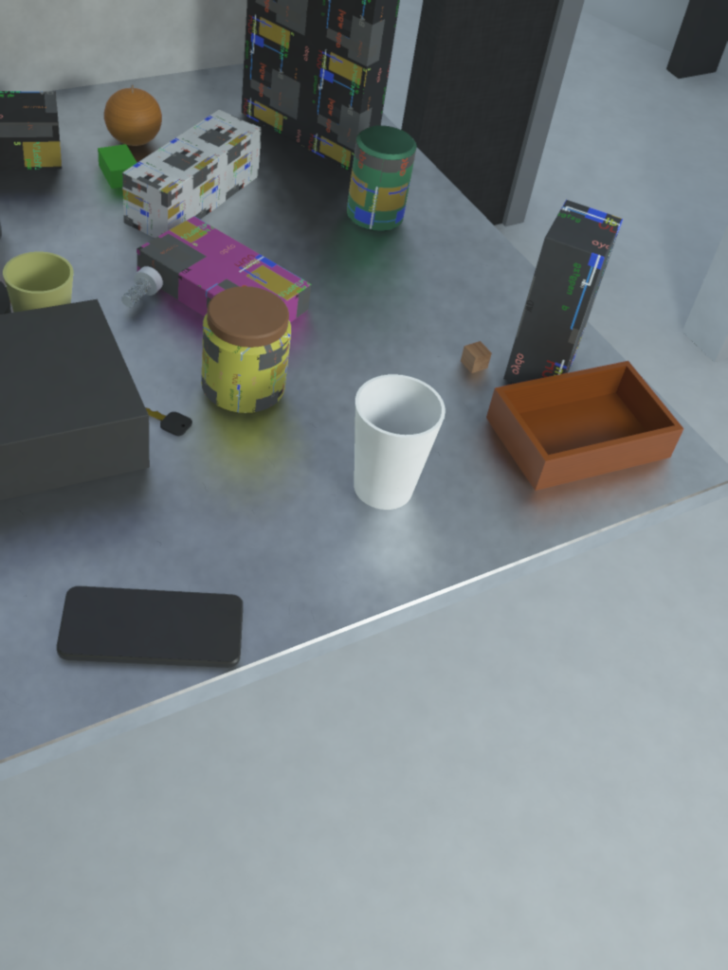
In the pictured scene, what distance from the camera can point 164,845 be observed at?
5.168ft

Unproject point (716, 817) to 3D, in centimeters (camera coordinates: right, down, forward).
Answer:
(53.1, 50.1, 171.6)

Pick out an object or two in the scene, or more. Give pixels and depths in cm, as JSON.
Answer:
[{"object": "jar", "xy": [245, 349], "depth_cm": 112.4}, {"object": "cup", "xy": [391, 454], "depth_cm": 105.4}]

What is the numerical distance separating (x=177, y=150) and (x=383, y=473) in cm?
55.4

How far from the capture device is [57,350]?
111.2cm

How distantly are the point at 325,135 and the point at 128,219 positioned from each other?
1.017 feet

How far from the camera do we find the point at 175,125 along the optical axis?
5.090 ft

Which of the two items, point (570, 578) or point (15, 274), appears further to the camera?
point (570, 578)

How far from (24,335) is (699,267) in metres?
1.981

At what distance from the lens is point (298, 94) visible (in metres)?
1.511

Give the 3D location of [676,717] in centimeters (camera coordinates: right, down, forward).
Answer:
(50.1, 37.4, 182.8)

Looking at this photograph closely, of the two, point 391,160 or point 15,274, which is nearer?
point 15,274

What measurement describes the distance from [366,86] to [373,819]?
100.7 centimetres

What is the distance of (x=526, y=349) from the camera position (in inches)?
48.83

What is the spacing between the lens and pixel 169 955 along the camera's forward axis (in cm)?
147.6

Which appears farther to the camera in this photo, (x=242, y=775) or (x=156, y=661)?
(x=242, y=775)

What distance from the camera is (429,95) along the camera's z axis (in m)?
2.327

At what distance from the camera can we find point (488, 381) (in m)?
1.275
